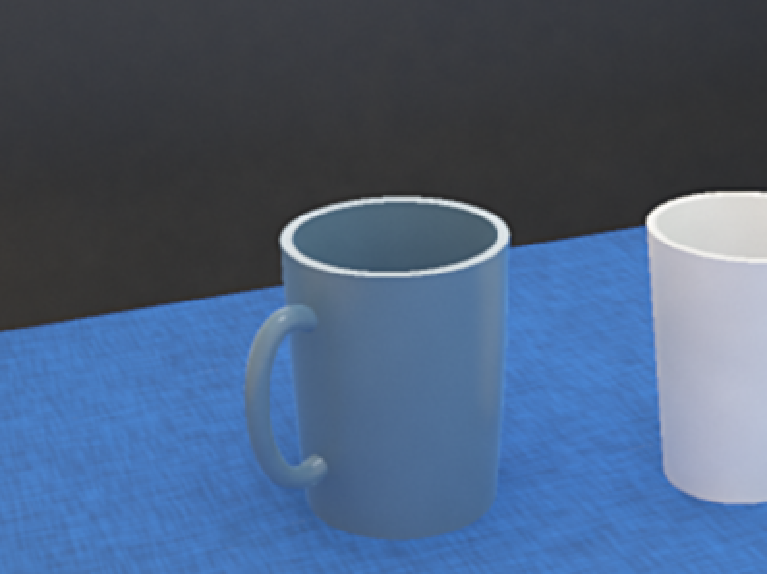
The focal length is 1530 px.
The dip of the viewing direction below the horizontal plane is 22°.
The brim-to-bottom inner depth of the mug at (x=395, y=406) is 11.3cm.
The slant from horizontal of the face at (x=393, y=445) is 87°.
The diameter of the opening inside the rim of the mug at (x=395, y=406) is 8.3cm.
